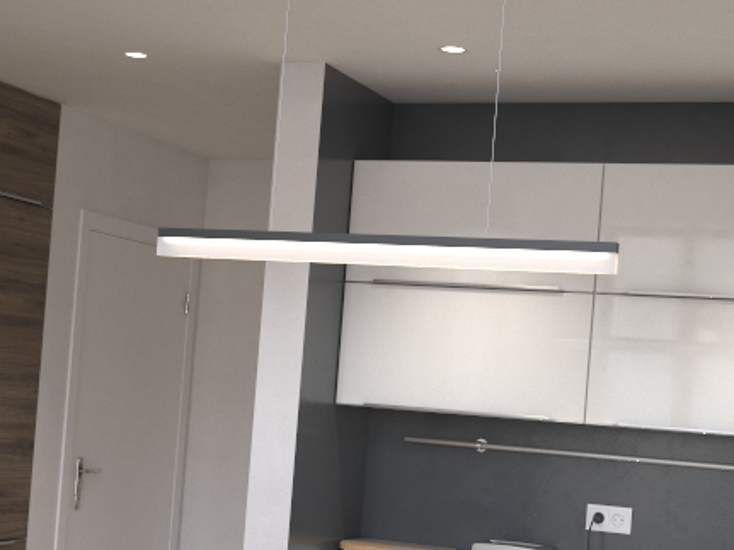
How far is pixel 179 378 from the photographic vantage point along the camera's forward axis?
6.69 m

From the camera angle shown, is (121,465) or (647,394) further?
(121,465)

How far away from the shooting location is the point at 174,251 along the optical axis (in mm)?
3242

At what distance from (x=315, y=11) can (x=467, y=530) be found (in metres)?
1.86

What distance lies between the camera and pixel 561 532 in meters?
4.89

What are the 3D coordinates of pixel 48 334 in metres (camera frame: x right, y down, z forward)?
(-1.21, 0.23, 5.73)

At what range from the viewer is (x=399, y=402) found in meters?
4.81

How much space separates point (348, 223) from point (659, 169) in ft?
3.34

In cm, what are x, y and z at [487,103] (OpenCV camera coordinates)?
(41, -58, 514)

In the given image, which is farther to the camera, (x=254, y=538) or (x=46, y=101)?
(x=46, y=101)

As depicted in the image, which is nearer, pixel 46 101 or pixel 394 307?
pixel 394 307

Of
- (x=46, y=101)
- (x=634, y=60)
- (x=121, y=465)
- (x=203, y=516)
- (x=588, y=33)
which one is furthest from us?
(x=203, y=516)

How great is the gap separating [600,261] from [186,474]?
4.17 metres

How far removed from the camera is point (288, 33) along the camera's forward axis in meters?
4.37

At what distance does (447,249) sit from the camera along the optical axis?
3011 mm

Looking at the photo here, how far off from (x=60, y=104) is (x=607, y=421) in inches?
98.4

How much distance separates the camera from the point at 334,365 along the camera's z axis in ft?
16.0

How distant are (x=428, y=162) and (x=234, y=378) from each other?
219 cm

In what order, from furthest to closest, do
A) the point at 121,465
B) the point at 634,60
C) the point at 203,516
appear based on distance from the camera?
the point at 203,516
the point at 121,465
the point at 634,60

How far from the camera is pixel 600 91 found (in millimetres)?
4824

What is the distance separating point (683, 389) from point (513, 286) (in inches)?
24.0

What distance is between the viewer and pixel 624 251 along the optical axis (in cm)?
459

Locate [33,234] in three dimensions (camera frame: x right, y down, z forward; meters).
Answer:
(-1.24, -0.15, 5.62)
